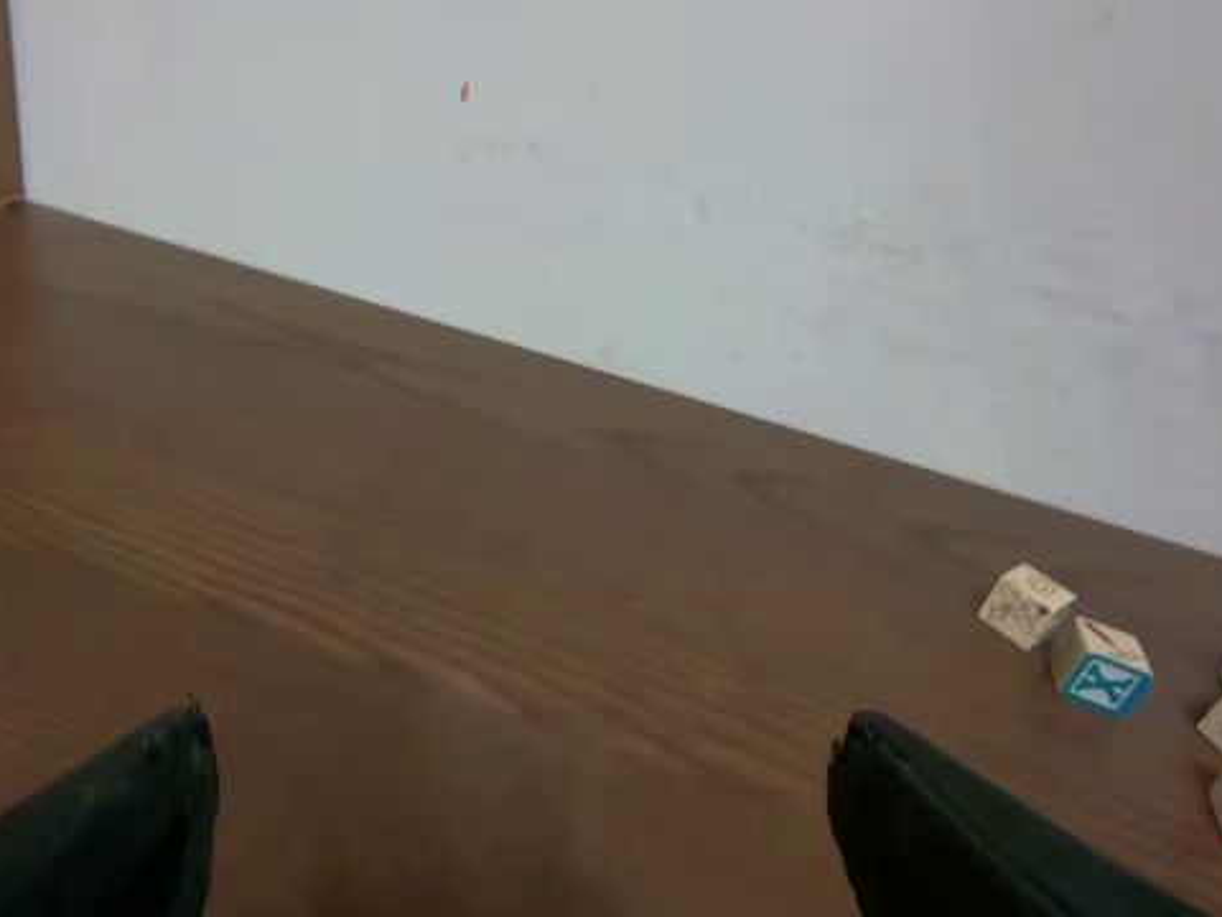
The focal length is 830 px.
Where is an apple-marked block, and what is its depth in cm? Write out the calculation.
Position in the image: (1027, 602)
Endpoints: (1004, 635), (1047, 575)
Size in the image = sqrt((1047 - 1004)^2 + (635 - 575)^2) = 74 px
Real size ≈ 3.9 cm
Distance = focal length * real size / size in the image = 830 * 3.9 / 74 = 43.7 cm
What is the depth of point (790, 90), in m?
0.514
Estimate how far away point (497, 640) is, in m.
0.356
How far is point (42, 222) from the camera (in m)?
0.643
